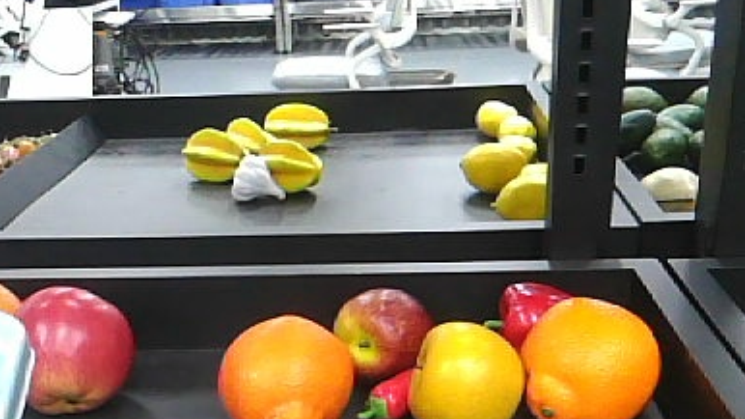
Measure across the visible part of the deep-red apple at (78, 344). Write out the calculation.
Real span ≈ 9.4 cm
Edge pixels: (72, 288), (86, 411)
Apparent span = √((86 − 72)² + (411 − 288)²) = 124 px
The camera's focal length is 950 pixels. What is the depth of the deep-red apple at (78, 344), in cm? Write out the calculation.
Distance = focal length × real span ÷ apparent span = 950 × 9.4 ÷ 124 = 72.0 cm
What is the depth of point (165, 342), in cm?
84.7
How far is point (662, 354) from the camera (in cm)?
70.4
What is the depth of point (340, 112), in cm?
154.9
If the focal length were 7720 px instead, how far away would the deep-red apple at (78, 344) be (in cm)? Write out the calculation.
Distance = focal length × real span ÷ apparent span = 7720 × 9.4 ÷ 124 = 585.2 cm
